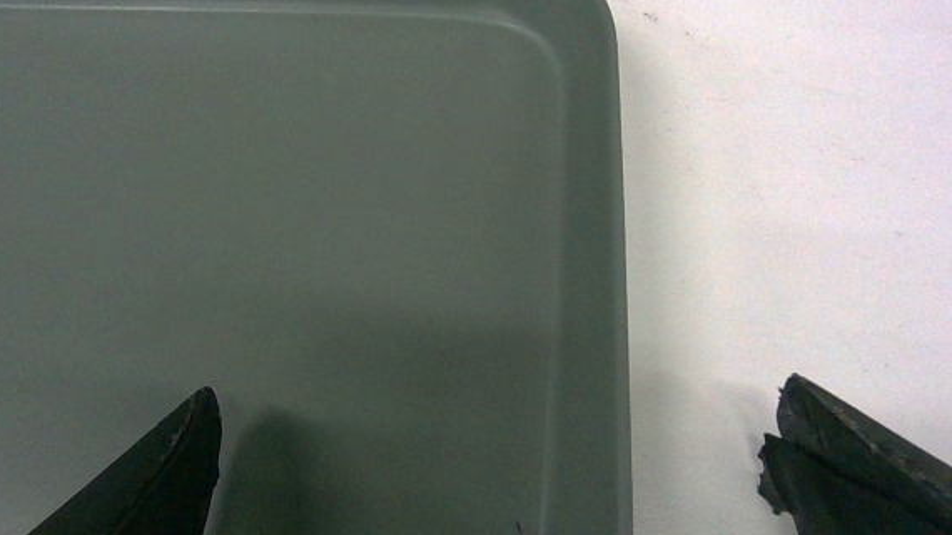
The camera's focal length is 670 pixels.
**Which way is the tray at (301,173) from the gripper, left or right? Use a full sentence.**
To grasp the tray at (301,173), the jaws have to slide left.

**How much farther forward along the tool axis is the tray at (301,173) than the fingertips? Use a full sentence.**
The forward offset of the tray at (301,173) from the gripper's fingertips along the tool axis is 0.047 m.

